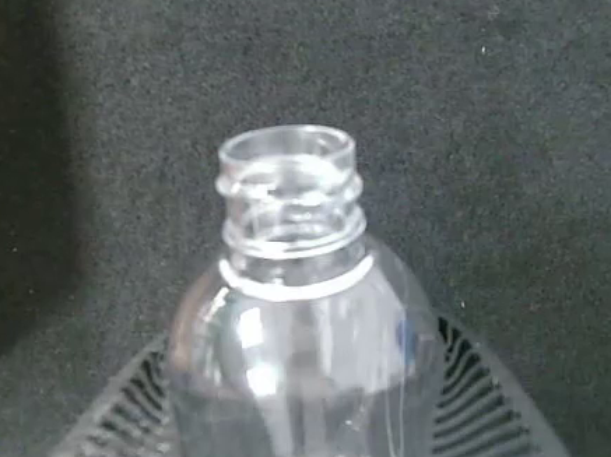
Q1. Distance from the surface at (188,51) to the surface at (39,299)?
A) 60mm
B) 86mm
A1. B

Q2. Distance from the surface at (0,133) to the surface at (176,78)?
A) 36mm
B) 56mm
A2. B

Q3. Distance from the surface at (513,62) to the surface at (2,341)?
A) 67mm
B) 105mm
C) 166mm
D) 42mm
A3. C

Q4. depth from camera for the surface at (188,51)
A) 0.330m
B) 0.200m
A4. B

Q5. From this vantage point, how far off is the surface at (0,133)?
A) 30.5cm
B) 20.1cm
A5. B

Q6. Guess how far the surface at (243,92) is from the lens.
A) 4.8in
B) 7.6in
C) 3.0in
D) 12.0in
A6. B

